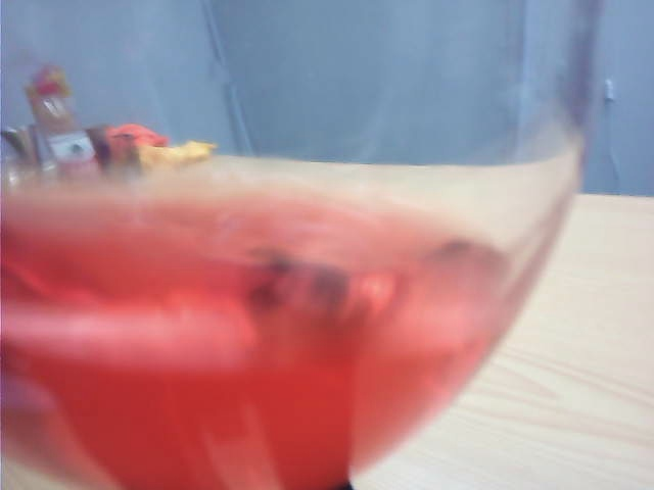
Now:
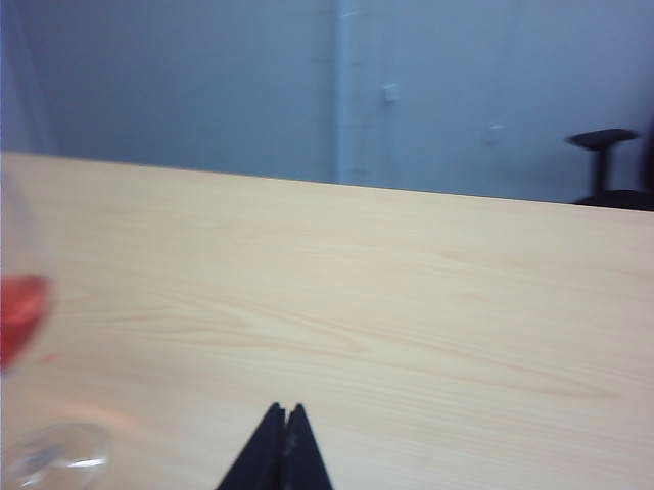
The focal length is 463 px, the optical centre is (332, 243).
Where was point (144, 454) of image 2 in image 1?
out of view
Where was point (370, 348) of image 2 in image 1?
out of view
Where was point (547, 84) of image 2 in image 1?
out of view
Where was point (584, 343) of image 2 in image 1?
out of view
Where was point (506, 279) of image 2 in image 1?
out of view
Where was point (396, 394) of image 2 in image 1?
out of view
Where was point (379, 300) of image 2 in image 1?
out of view
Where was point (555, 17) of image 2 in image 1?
out of view
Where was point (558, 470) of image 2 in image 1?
out of view
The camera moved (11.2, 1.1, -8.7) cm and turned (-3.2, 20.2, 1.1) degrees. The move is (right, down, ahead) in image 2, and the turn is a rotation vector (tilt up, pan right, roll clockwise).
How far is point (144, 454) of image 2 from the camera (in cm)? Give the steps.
Same point in image 1: out of view, so can't triangulate
Depth by eye ≈ 32.2 cm
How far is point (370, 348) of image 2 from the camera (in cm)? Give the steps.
Same point in image 1: out of view, so can't triangulate
Depth by eye ≈ 42.2 cm
